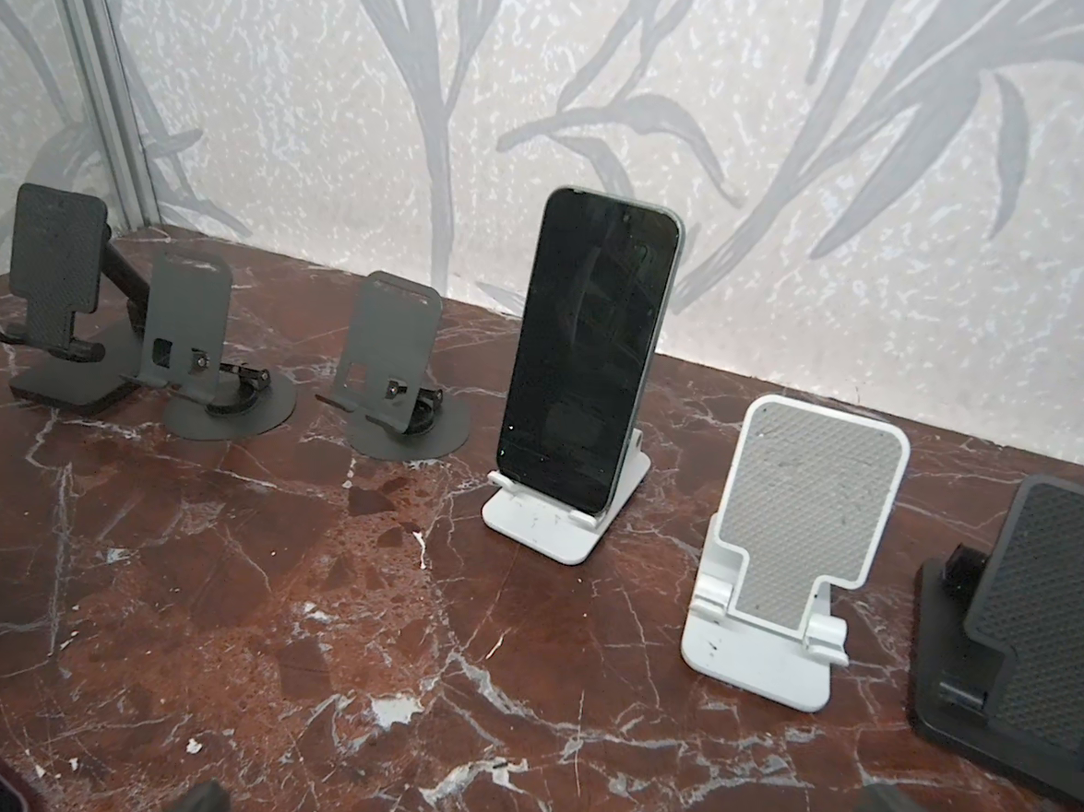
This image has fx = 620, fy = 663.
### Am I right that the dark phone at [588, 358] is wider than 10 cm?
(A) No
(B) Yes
A

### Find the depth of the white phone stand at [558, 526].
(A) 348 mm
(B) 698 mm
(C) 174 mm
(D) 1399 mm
A

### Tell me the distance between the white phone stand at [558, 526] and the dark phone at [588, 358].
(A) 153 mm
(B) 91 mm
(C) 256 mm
B

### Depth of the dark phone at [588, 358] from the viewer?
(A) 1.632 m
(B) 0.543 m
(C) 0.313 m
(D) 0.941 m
C

